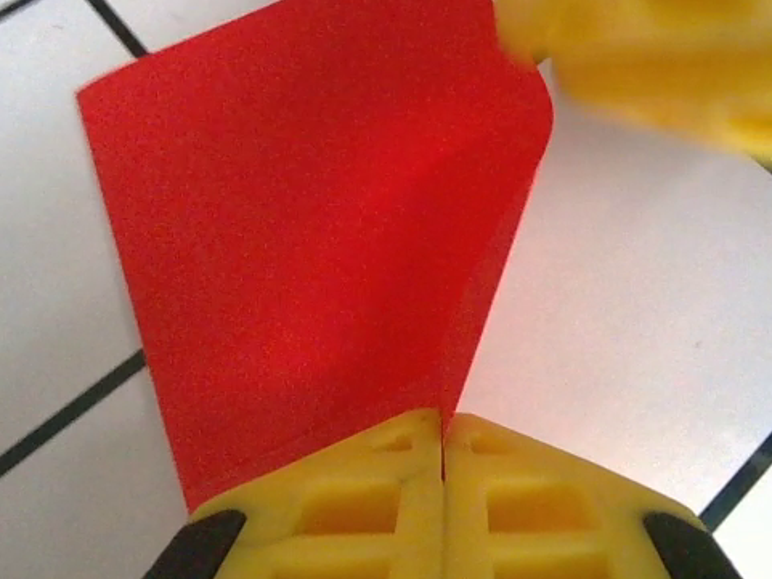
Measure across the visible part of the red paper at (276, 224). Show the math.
Physical size ≈ 10.4 cm
Opposite edges: (126, 278), (550, 128)
Apparent size = √((550 - 126)² + (278 - 128)²) = 450 px
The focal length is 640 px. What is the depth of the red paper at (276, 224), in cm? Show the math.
Depth = focal length · physical size / apparent size = 640 · 10.4 / 450 = 14.8 cm
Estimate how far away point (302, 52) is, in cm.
16.2
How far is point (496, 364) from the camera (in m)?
0.14
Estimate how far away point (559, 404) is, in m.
0.13
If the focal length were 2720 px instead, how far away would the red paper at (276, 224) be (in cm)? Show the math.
Depth = focal length · physical size / apparent size = 2720 · 10.4 / 450 = 62.9 cm
